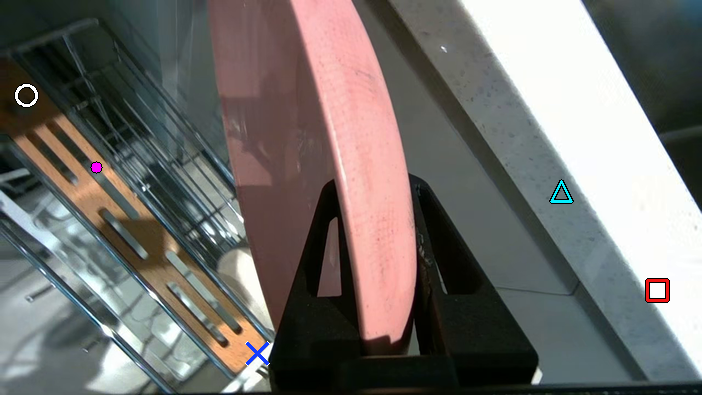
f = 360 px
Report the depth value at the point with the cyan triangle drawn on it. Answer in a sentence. The camera is separated from the point with the cyan triangle drawn on it by 240 millimetres.
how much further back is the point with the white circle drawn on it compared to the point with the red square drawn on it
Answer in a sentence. Subtracting the depth of the point with the red square drawn on it from that of the point with the white circle drawn on it gives 59 millimetres.
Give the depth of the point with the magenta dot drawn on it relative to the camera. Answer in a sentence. From where the picture was taken, the point with the magenta dot drawn on it is about 324 millimetres away.
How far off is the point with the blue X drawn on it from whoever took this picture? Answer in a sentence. The depth of the point with the blue X drawn on it is 370 millimetres.
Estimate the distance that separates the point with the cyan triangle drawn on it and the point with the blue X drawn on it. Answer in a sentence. Straight-line distance, the point with the cyan triangle drawn on it to the point with the blue X drawn on it: 318 millimetres.
